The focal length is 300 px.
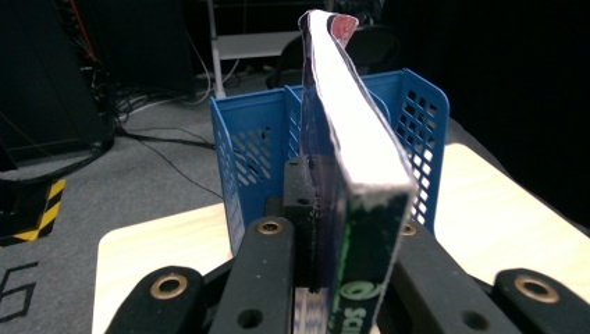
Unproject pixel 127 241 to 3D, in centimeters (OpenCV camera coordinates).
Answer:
(-27.2, 12.0, 48.7)

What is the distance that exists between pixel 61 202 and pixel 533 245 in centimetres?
161.6

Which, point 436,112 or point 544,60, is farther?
point 544,60

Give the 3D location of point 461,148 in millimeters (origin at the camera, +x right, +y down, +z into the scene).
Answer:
(403, -46, 729)

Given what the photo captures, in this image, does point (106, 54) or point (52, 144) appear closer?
point (52, 144)

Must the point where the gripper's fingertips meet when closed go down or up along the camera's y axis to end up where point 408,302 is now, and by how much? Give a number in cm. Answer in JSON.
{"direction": "down", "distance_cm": 1.8}

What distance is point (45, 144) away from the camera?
1413 mm

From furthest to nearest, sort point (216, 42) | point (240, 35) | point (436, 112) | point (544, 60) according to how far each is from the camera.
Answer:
point (240, 35) > point (216, 42) > point (544, 60) > point (436, 112)

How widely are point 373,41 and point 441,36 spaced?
76.6 centimetres

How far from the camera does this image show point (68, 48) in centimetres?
122.0

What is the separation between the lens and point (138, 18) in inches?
61.10

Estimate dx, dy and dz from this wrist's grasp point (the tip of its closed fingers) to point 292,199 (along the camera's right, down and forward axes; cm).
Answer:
(-1.0, 0.2, -2.8)

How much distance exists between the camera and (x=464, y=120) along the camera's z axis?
165.4cm

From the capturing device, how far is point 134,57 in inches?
67.66

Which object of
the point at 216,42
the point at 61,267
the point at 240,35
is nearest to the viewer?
the point at 61,267

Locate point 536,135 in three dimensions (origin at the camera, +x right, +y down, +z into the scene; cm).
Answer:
(105.7, -13.9, 131.1)

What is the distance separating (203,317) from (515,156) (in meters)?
1.732

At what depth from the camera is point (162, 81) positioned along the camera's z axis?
1778mm

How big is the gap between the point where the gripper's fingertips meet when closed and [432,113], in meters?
0.306

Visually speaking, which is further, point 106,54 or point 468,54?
point 106,54

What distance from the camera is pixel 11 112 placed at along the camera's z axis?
128.5cm

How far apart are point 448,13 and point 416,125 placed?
4.537 feet

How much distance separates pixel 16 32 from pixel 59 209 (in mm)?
698

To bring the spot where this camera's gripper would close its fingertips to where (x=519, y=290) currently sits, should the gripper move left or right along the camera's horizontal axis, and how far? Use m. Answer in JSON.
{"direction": "right", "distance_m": 0.033}

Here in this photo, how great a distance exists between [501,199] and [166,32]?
5.372 ft

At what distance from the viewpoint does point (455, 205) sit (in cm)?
58.5

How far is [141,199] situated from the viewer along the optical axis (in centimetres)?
132.5
